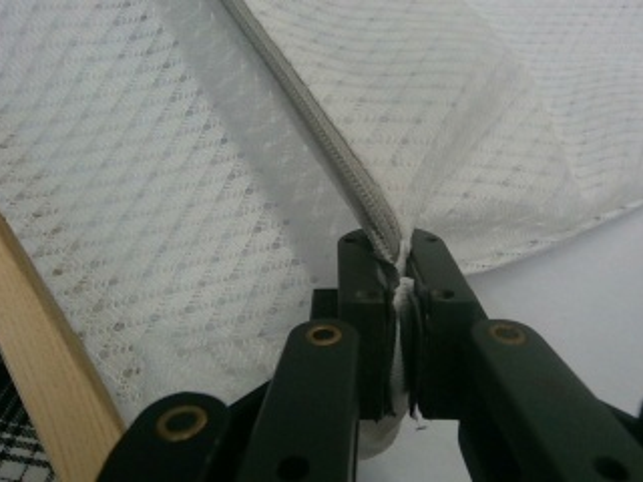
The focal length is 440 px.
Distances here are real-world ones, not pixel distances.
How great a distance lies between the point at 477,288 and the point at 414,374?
5.7 cm

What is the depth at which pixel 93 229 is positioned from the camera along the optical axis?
0.11m

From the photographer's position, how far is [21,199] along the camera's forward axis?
117 millimetres

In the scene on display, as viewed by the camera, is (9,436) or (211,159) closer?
(211,159)

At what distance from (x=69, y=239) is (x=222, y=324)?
4.4 centimetres

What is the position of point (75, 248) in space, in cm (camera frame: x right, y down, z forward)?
(-6.0, 0.2, 11.0)

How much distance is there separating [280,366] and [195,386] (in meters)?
0.04

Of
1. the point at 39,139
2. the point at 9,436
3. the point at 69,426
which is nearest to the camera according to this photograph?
the point at 69,426

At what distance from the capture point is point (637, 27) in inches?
7.55

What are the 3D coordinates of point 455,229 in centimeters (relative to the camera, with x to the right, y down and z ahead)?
(4.1, -0.3, 13.1)

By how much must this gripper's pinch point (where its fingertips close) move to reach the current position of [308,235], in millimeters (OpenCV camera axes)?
(-19, -8, 5)

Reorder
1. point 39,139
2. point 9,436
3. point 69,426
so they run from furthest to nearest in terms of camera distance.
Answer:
point 9,436
point 39,139
point 69,426

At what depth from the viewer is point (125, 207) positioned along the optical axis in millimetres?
118

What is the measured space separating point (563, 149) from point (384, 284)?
116 mm

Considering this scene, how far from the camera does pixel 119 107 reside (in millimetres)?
139

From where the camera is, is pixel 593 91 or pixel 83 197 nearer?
pixel 83 197

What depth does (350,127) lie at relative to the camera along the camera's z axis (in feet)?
0.46

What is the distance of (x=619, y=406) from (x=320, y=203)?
0.11 m

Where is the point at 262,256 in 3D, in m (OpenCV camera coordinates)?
(-0.015, 0.004, 0.114)

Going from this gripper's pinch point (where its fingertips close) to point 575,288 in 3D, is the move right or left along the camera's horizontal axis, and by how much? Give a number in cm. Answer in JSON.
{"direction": "right", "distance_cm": 6.9}

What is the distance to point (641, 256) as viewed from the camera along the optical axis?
147 mm

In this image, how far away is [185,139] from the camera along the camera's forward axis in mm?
134

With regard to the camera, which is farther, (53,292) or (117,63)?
(117,63)

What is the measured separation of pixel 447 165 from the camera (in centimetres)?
14.1

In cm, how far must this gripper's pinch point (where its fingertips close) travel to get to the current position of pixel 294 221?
2.7

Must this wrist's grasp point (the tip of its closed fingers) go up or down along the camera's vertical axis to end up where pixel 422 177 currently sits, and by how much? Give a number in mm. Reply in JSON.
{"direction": "up", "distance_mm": 26}

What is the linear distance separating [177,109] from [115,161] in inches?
1.03
